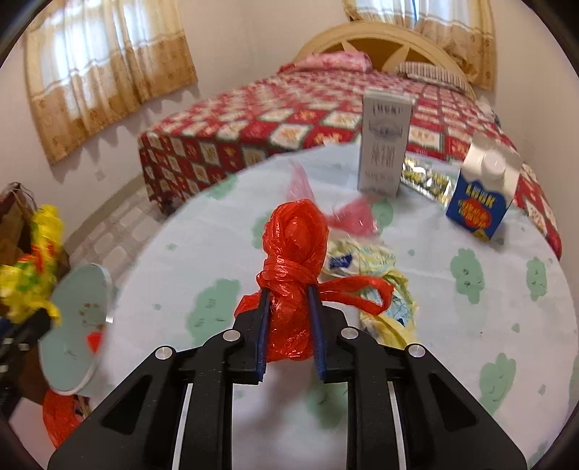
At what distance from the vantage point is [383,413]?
0.130 ft

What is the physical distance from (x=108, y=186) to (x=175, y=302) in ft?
6.371

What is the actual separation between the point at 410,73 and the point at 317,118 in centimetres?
155.3

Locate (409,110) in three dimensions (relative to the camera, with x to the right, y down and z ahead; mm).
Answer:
(128, -133, 180)

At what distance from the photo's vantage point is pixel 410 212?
0.240 meters

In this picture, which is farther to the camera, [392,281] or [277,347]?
[392,281]

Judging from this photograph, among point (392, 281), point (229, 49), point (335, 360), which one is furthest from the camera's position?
point (229, 49)

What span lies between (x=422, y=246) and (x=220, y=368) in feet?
0.725

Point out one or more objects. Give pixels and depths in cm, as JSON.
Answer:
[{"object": "knotted red plastic bag", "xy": [293, 253], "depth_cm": 11.5}, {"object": "round table", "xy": [452, 325], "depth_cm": 14.2}]

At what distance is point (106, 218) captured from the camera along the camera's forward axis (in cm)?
146.2

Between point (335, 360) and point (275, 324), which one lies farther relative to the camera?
point (275, 324)

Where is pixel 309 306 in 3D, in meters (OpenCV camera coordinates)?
(0.010, 0.031, 0.097)

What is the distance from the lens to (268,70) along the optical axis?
7.152 feet

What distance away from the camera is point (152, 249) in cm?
24.1

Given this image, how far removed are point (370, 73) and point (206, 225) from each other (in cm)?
186.5

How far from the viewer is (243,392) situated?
13.5 centimetres

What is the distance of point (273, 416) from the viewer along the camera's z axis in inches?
4.72

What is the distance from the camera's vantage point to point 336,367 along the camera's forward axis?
0.062 metres
